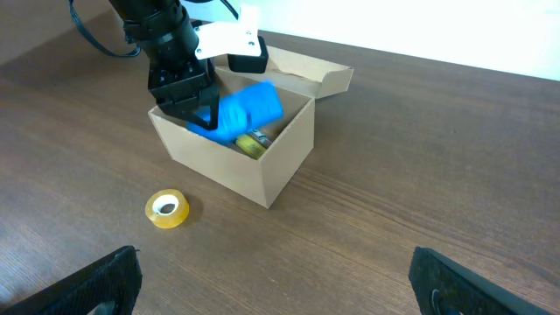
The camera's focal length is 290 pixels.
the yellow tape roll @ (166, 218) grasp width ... 53 mm
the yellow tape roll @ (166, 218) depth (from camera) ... 381 mm
